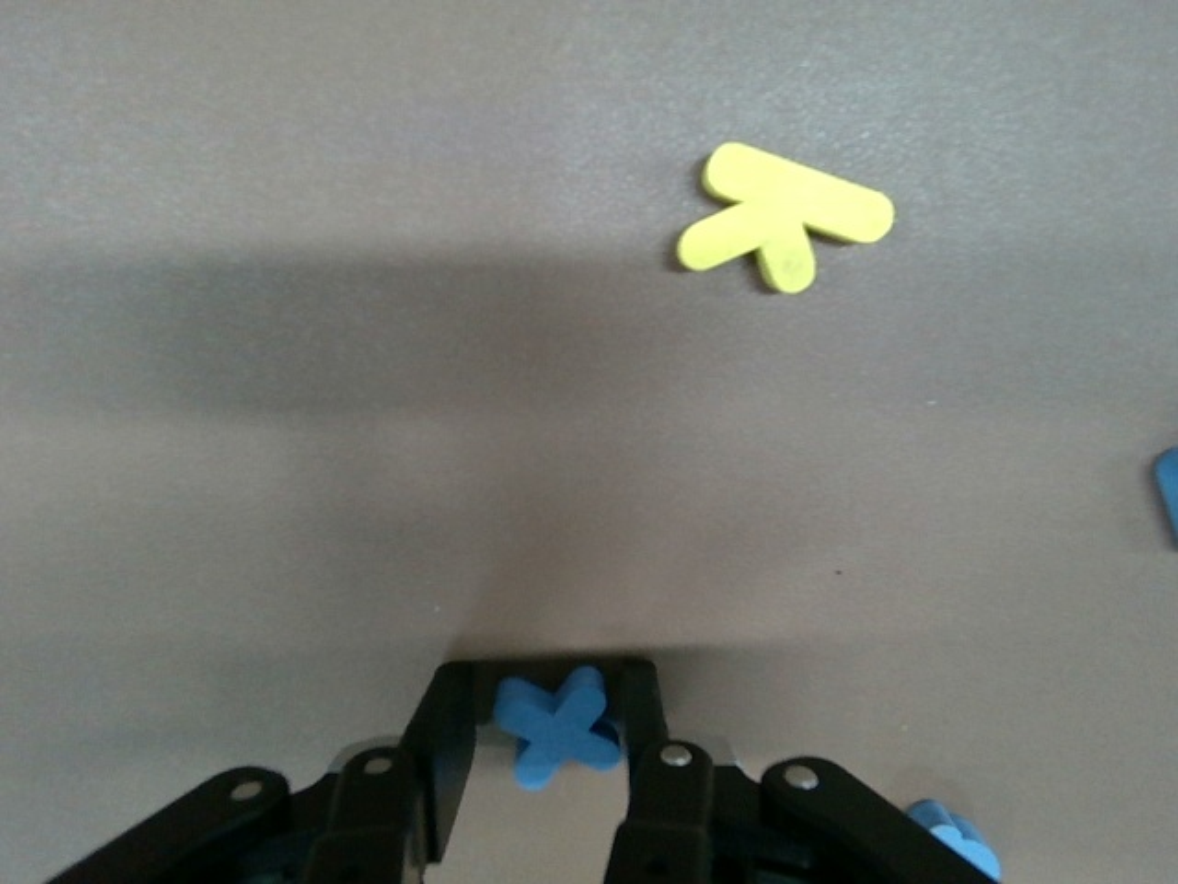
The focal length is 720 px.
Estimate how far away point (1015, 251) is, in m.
0.13
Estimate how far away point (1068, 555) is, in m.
0.15
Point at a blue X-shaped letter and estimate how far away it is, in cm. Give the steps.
Position in the image: (558, 724)
Endpoints: (512, 736), (602, 713)
Size in the image = sqrt((602 - 512)^2 + (736 - 713)^2) = 93 px
Actual size ≈ 2.0 cm
Distance = focal length * actual size / size in the image = 720 * 2.0 / 93 = 15.5 cm
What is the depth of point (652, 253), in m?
0.13
